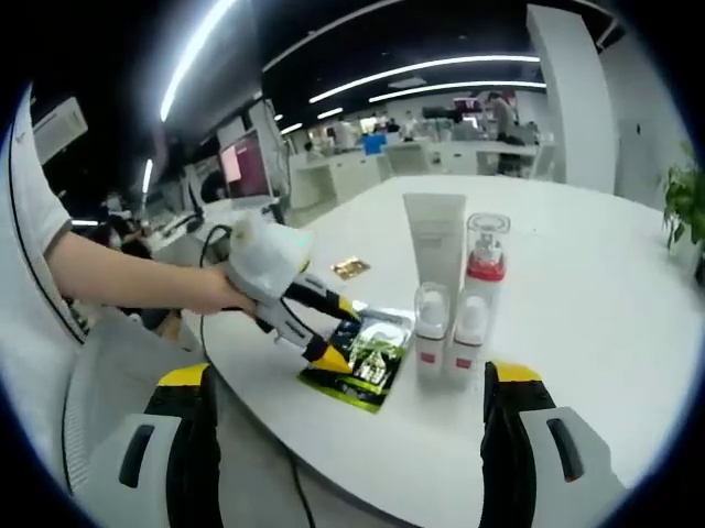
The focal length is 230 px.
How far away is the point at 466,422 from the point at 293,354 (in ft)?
0.813

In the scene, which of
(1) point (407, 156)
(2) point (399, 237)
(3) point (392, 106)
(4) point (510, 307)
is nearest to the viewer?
(4) point (510, 307)

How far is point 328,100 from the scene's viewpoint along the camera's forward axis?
4275mm

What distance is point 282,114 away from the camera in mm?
4265

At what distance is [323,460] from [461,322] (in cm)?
19.2

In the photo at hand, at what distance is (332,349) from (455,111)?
17.313 feet

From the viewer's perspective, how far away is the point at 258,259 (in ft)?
0.627

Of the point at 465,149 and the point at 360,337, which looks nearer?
the point at 360,337

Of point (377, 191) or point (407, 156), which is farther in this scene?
point (407, 156)

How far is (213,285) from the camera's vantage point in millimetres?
215

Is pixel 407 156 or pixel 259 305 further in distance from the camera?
pixel 407 156

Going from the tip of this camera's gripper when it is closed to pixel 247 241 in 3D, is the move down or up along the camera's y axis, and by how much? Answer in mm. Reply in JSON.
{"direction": "up", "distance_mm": 75}

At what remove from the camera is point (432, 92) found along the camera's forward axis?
146.21 inches

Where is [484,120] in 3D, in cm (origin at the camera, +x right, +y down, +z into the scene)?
(273.6, -293.2, 346.4)

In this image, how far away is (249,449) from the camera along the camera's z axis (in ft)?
0.644

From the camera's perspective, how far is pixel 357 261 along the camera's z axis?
51.1 cm

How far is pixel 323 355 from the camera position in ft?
0.794

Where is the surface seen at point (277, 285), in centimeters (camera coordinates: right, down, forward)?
(-6.7, 1.9, 21.1)

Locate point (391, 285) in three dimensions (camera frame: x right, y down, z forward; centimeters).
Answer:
(7.6, 3.6, 40.8)

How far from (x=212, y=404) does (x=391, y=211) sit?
0.730 metres

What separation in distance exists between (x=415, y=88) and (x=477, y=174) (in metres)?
3.417

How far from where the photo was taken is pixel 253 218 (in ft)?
0.604

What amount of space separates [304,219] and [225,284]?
3205mm

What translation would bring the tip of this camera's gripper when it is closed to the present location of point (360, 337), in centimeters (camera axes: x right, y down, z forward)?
(0.5, 4.6, 18.8)

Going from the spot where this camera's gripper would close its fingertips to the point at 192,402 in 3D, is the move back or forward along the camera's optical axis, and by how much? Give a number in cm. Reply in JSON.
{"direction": "back", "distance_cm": 6.5}

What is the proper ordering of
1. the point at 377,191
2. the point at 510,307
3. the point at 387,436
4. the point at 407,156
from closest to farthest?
1. the point at 387,436
2. the point at 510,307
3. the point at 377,191
4. the point at 407,156

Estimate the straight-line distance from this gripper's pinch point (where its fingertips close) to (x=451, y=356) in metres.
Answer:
0.109
